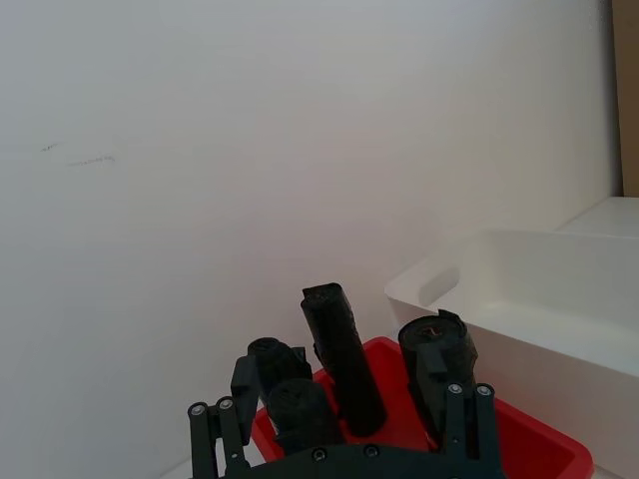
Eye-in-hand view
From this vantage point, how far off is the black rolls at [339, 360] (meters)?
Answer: around 0.379 m
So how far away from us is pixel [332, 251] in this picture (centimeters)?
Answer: around 51.7 cm
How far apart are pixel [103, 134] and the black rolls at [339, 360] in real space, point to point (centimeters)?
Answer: around 31.8 cm
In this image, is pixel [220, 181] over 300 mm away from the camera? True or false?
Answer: true
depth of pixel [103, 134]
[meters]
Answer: around 0.381 m
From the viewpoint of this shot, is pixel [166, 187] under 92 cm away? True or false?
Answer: true
